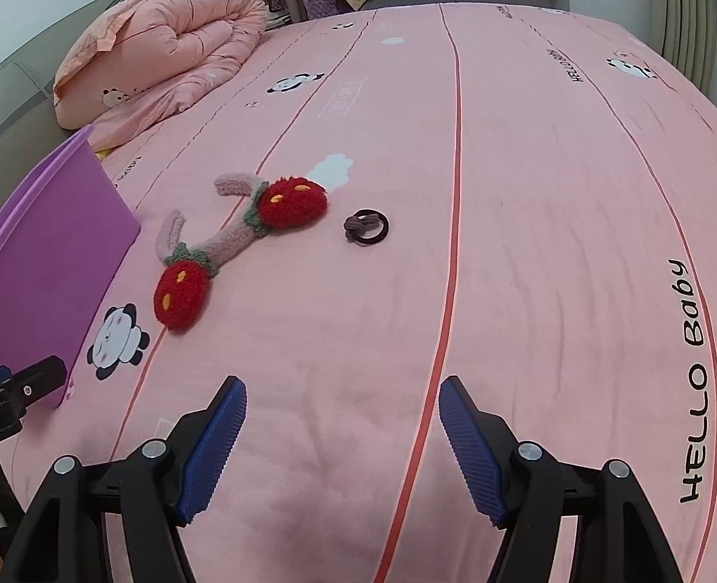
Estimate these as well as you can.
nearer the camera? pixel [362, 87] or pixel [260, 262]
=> pixel [260, 262]
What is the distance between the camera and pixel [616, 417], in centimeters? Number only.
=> 15.6
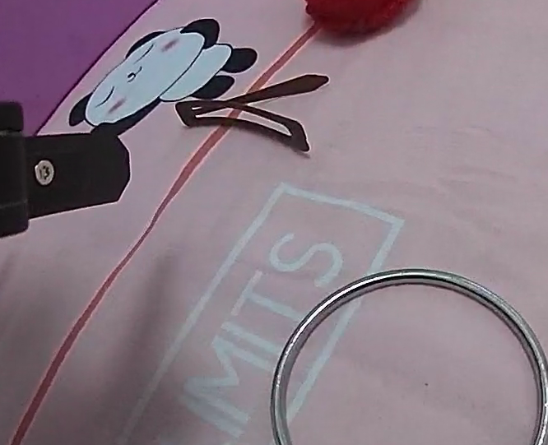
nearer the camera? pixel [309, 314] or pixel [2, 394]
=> pixel [309, 314]
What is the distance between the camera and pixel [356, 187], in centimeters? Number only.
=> 16.3
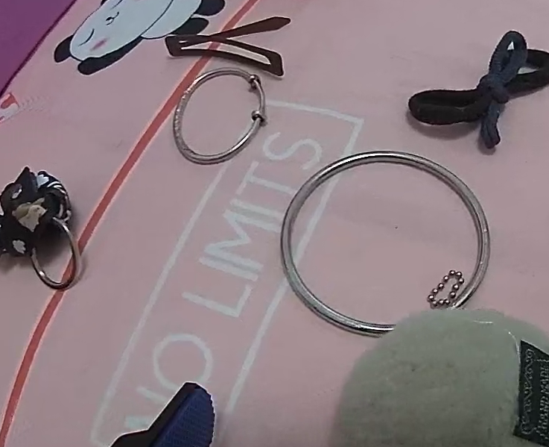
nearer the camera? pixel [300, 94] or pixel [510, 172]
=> pixel [510, 172]
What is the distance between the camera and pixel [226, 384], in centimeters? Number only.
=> 14.2
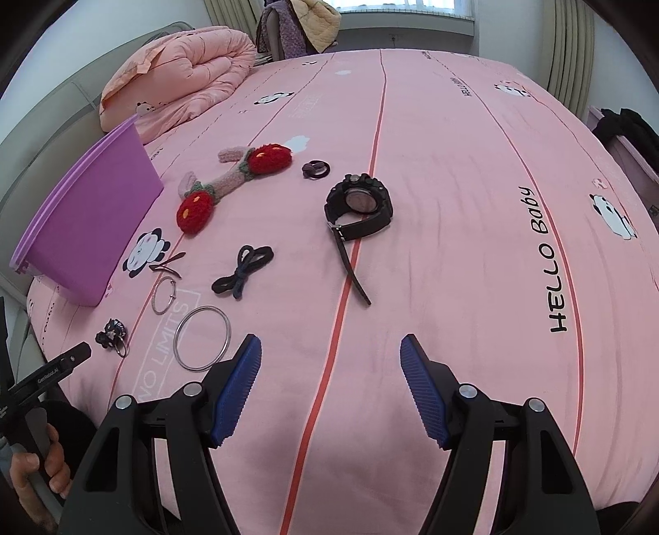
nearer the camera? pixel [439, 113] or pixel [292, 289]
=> pixel [292, 289]
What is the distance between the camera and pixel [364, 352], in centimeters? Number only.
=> 19.6
